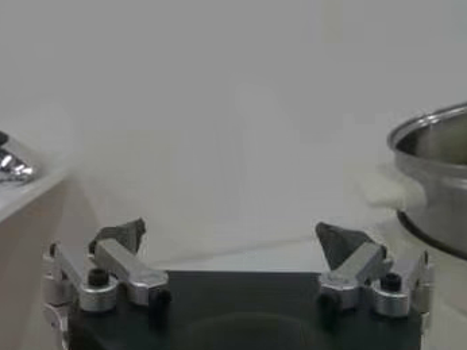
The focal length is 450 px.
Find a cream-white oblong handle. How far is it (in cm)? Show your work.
Position in the image: (389, 191)
Edge pixels: (356, 186), (421, 186)
Apparent size = 421 - 356 = 65 px
True size ≈ 5.6 cm
Distance from the camera = focal length · true size / apparent size = 450 · 5.6 / 65 = 38.8 cm
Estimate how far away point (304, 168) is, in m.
0.74
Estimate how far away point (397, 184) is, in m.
0.37
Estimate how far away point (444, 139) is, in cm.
48.4
